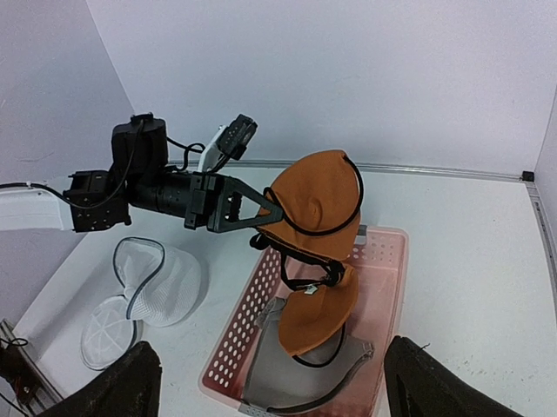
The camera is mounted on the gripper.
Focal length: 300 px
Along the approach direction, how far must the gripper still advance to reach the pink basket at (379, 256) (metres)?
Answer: 0.305 m
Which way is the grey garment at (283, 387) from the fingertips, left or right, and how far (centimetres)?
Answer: right 1.2 cm
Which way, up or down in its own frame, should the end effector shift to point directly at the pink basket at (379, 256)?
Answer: down
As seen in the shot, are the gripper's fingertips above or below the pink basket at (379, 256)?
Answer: below
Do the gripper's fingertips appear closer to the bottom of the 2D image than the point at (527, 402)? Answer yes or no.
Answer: no
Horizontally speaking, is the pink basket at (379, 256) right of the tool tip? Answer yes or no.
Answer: yes
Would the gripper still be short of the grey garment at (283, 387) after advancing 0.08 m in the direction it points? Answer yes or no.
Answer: yes
